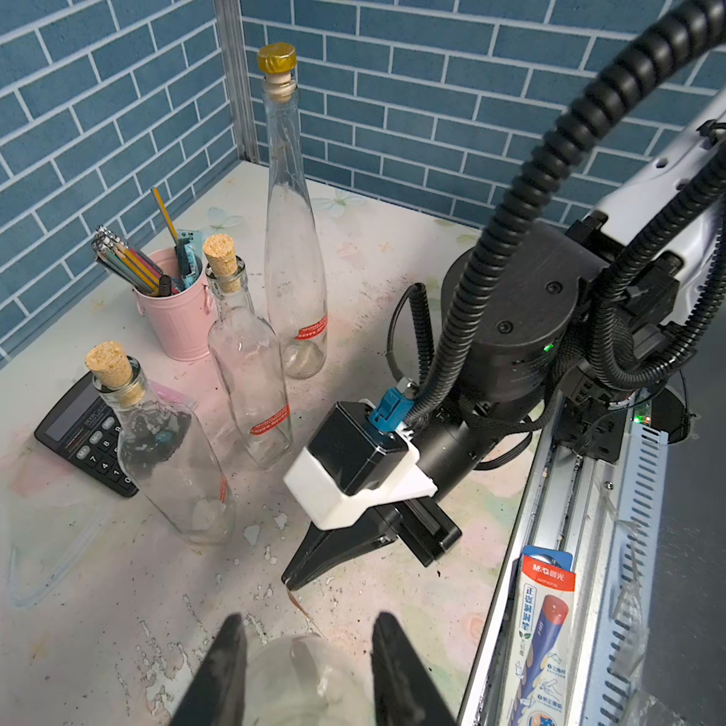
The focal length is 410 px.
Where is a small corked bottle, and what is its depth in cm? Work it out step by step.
Position in the image: (240, 341)
Endpoints: (214, 360), (277, 337)
Apparent size = sqrt((277 - 214)**2 + (360 - 337)**2) = 67 px
True size ~ 6.0 cm
Depth = focal length * true size / apparent size = 410 * 6.0 / 67 = 36.7 cm
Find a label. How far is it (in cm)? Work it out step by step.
Position in the image: (281, 417)
Endpoints: (251, 434), (288, 410)
Apparent size = sqrt((288 - 251)**2 + (434 - 410)**2) = 44 px
True size ~ 4.6 cm
Depth = focal length * true size / apparent size = 410 * 4.6 / 44 = 42.9 cm
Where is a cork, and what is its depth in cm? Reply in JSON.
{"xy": [220, 245], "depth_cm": 28.8}
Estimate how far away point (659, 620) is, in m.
0.39
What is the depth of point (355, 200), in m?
0.79
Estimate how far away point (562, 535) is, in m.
0.44
